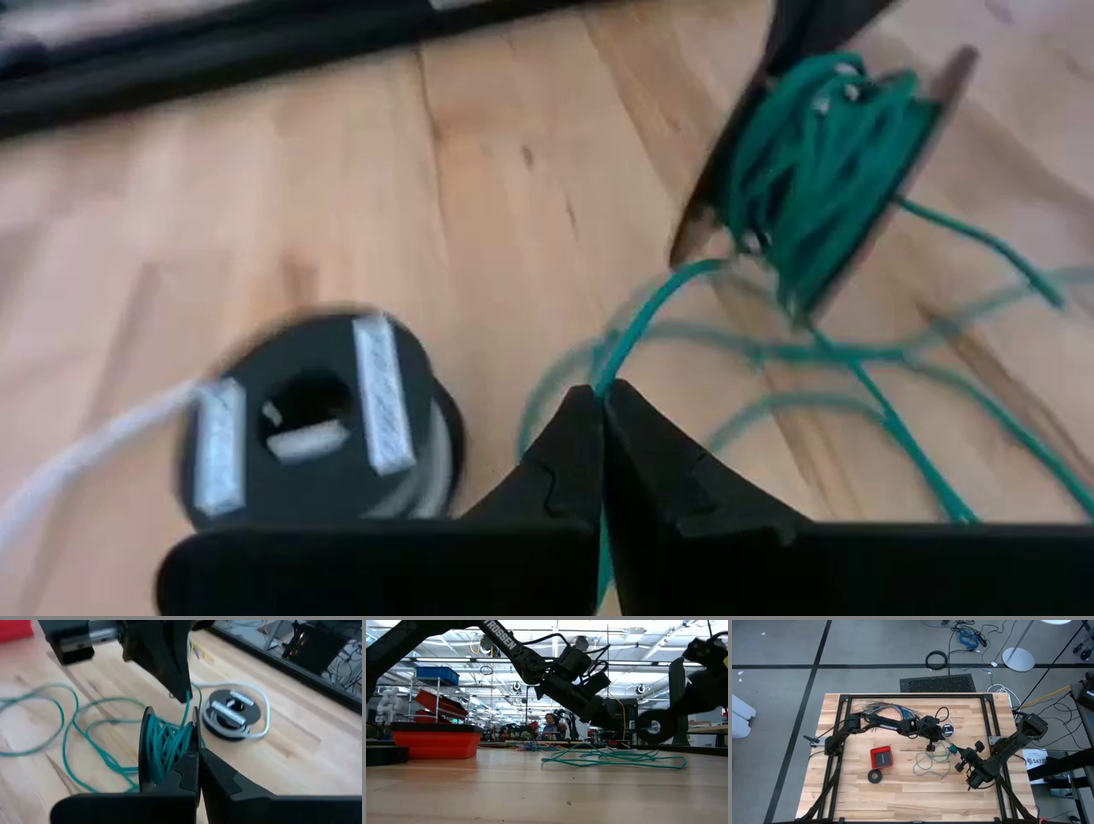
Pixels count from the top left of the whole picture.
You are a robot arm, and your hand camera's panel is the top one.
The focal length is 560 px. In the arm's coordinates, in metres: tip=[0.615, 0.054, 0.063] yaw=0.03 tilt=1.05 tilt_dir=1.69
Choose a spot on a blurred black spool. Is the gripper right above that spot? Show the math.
Blurred black spool: at (316, 420)
Spot straight below the gripper: (620, 508)
Offset right in the picture ≈ -0.078 m
Offset up in the picture ≈ 0.017 m
Picture right, in the arm's axes = (cos(yaw), sin(yaw)) = (cos(0.03), sin(0.03)) = (1.000, 0.030)
Picture up, in the arm's axes = (-sin(yaw), cos(yaw)) = (-0.030, 1.000)
Move = offset right × picture right + offset up × picture up = -0.078 × (1.000, 0.030) + 0.017 × (-0.030, 1.000) = (-0.079, 0.015) m
Goal = tip + move = (0.615, 0.054) + (-0.079, 0.015) = (0.536, 0.069) m
Distance to move = √((-0.079)² + 0.015²) = 0.080 m
Lined up (within 0.02 m)? 0.080 ≥ 0.02, so no
